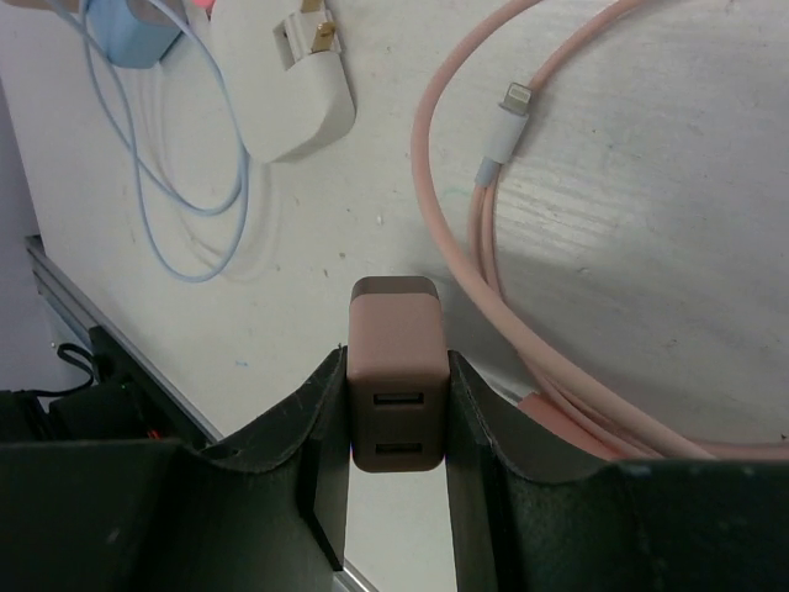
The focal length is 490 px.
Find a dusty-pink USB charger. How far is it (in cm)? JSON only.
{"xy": [395, 370], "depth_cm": 12.0}
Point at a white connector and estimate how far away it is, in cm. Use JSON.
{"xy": [503, 136], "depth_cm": 13.7}
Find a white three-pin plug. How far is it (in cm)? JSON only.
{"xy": [289, 86], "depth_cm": 17.2}
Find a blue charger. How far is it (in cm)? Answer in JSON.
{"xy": [130, 31], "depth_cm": 21.9}
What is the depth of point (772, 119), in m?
0.100
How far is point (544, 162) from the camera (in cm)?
13.4
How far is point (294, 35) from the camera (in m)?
0.163
